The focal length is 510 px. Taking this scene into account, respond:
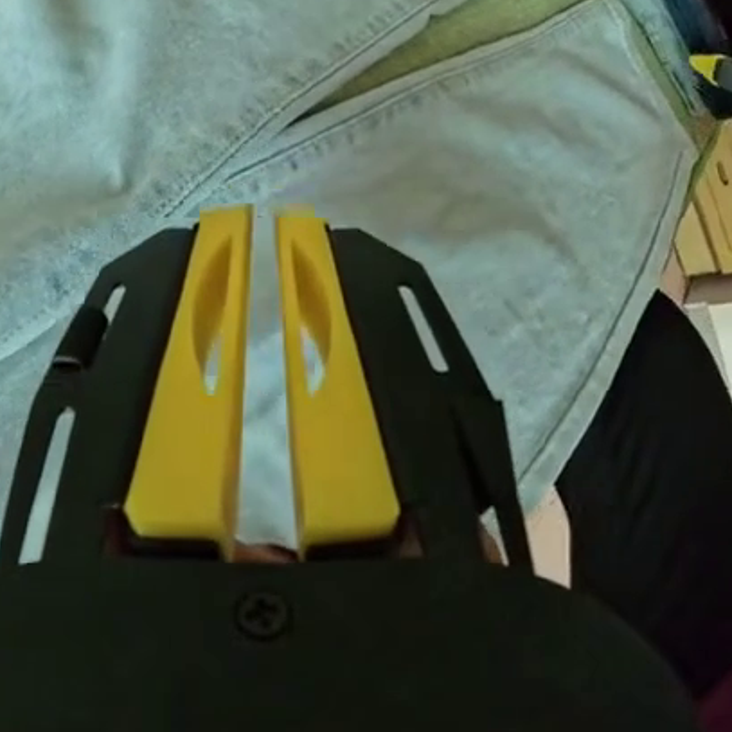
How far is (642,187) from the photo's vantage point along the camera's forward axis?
551 mm

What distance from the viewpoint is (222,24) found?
0.28 m

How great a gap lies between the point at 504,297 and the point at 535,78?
238mm

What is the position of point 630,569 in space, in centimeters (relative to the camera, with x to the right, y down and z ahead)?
(30.9, 24.7, 54.6)

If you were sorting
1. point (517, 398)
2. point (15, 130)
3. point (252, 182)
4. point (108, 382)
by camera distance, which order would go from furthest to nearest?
point (517, 398) > point (252, 182) > point (15, 130) > point (108, 382)

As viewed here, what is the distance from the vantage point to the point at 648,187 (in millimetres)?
558

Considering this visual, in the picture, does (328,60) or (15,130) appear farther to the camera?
(328,60)

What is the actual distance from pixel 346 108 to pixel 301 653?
357 mm

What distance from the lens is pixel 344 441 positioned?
0.08 meters

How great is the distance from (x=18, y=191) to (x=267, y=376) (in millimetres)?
179

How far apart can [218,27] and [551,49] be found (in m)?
0.38

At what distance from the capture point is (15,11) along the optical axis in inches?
7.90

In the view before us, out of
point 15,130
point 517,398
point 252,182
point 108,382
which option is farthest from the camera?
point 517,398

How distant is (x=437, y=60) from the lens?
388 mm

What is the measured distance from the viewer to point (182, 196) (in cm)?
26.7

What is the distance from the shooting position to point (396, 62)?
0.36 m

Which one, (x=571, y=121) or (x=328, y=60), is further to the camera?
(x=571, y=121)

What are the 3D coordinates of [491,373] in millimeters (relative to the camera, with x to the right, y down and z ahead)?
(102, 8, 414)

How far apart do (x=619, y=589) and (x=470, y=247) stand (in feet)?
1.47

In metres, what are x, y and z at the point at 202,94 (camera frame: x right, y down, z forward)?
(-0.101, -0.170, 0.276)

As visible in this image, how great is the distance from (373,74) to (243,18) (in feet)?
0.37

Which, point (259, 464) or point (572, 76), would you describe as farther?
point (572, 76)

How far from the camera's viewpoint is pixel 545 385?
0.45 m
